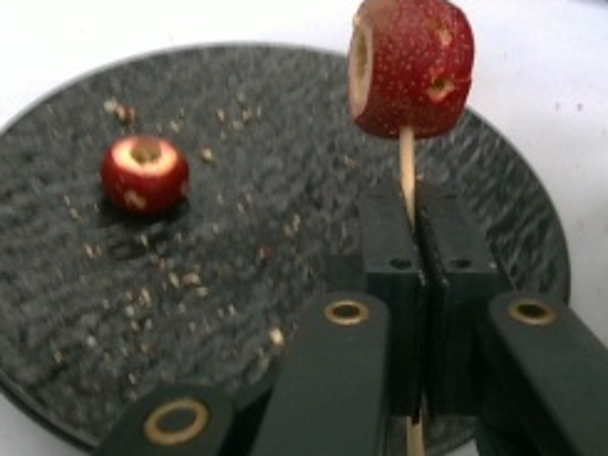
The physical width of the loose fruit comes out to 2.8 cm.
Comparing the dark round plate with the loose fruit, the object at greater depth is the loose fruit.
